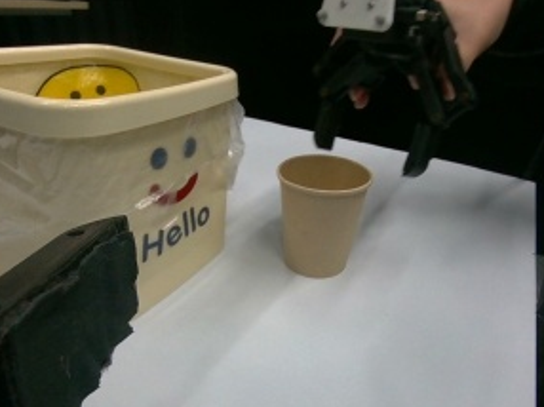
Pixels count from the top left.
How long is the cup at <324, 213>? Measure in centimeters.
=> 10
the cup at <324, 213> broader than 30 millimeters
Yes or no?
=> yes
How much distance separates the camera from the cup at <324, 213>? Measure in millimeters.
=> 296
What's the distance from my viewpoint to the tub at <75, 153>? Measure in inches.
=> 8
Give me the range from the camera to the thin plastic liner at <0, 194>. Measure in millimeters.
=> 234
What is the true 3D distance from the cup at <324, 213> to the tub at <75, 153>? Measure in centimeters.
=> 16
